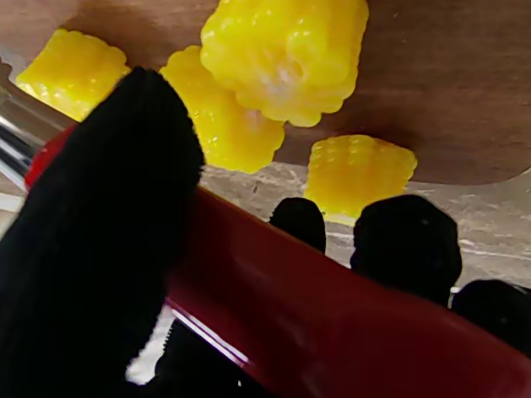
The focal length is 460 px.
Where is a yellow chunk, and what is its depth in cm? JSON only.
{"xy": [241, 137], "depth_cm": 17.1}
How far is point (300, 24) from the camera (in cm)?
12.0
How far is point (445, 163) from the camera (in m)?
0.207
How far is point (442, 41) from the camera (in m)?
0.147
